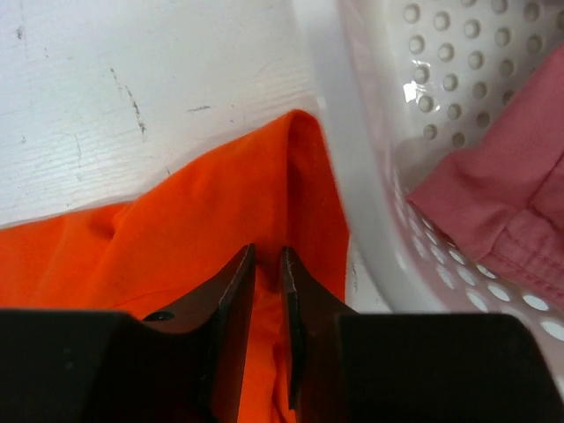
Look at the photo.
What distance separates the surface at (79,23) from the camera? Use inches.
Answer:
6.3 inches
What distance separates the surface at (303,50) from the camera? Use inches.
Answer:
5.9 inches
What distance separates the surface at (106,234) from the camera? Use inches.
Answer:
6.6 inches
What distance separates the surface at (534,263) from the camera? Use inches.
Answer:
3.9 inches
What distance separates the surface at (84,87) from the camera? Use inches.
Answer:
6.6 inches
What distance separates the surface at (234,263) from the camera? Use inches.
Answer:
5.0 inches
